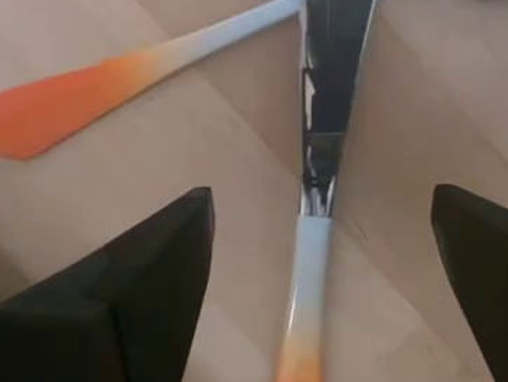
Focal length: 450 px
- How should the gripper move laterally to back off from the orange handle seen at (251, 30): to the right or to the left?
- Right.
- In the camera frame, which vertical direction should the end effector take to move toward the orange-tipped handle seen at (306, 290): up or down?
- Down.
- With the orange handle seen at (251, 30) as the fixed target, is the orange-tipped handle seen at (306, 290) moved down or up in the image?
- Up.
